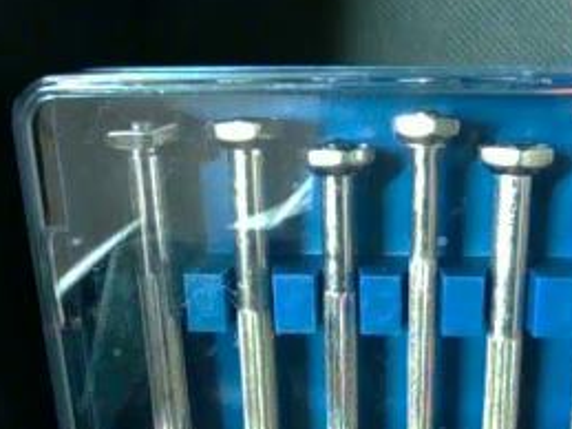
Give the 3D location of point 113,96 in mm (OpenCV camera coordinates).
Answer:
(-18, -12, 80)

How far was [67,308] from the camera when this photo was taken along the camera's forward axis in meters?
0.084

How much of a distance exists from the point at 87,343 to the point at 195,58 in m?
0.055

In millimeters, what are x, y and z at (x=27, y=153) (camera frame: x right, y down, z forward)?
(-28, -6, 82)

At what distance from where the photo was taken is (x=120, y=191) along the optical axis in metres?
0.081

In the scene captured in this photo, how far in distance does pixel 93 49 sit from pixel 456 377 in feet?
0.234

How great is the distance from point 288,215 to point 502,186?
2.3 centimetres

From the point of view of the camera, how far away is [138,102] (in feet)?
0.261

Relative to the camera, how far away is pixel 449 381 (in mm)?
79

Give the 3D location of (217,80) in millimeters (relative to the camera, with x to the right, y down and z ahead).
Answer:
(-7, -14, 78)

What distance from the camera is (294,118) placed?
0.076 meters

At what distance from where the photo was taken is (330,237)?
7.6 cm

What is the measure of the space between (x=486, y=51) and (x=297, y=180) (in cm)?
5.2

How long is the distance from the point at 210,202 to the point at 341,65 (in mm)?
48

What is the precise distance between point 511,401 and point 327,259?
2.6cm

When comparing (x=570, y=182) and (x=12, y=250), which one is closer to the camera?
(x=570, y=182)

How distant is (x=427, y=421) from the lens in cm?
8.0

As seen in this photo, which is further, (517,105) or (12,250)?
(12,250)

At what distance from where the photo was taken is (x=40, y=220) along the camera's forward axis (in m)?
0.084

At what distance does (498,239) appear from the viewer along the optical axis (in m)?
0.073
